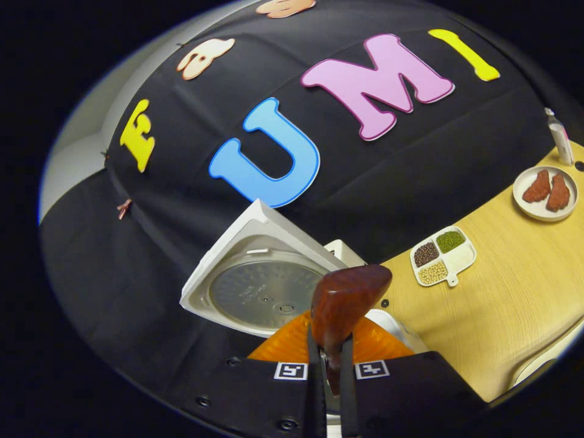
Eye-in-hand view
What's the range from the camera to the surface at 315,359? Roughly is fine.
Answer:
3 inches
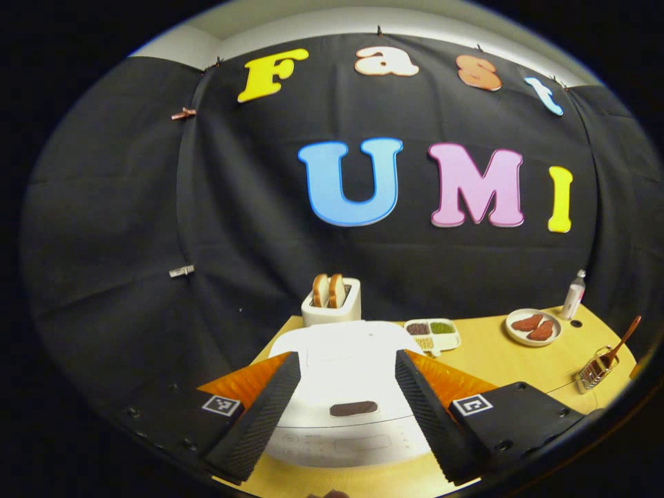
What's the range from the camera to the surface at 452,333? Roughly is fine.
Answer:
21 inches
